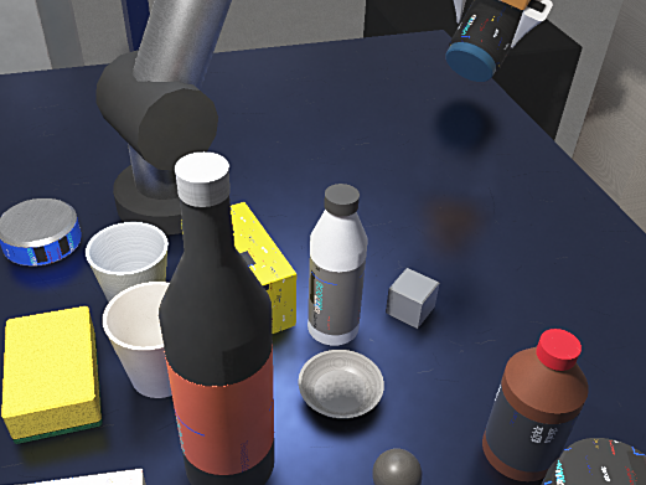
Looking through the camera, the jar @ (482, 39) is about 102.3 cm away.
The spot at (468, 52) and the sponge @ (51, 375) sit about 72.6 cm from each other.
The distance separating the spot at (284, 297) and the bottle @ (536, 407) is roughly 26.0 cm.
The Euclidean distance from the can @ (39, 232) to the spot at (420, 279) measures 41.2 cm.
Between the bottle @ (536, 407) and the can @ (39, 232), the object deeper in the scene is the can.
